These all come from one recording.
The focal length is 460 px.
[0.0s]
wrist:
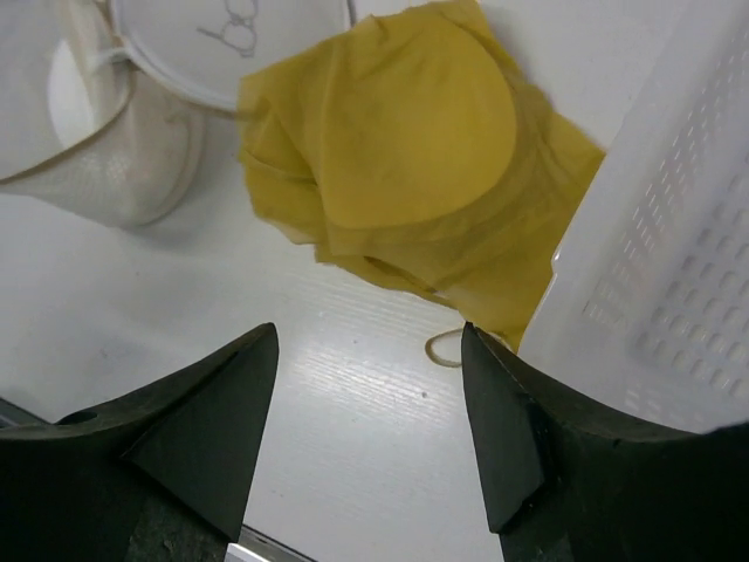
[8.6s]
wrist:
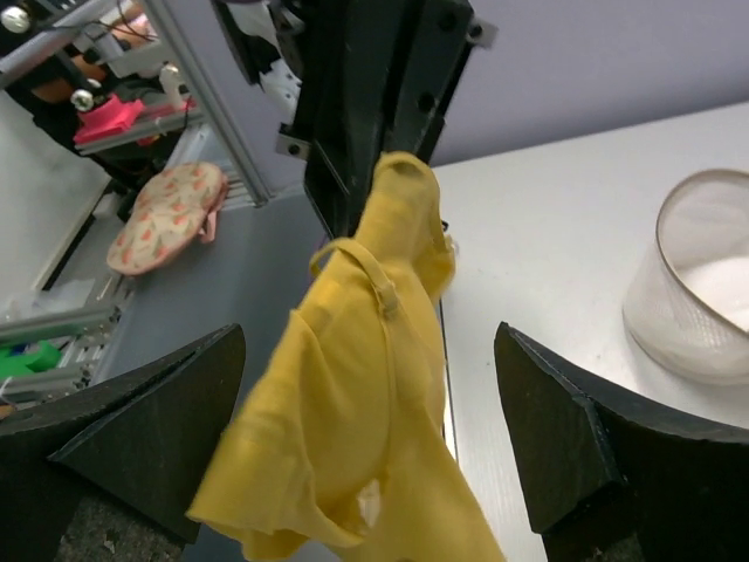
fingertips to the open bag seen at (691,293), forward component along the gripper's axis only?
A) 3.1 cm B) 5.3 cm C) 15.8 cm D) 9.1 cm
C)
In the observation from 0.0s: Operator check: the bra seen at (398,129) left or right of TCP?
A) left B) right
B)
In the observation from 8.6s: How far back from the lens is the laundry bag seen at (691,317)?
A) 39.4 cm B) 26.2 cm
A)
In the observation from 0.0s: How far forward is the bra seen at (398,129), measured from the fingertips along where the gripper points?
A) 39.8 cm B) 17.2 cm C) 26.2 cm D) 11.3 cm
B)
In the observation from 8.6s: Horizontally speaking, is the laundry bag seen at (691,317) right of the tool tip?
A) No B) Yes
B)
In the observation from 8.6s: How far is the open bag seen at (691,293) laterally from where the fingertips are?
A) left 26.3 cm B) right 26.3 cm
B)
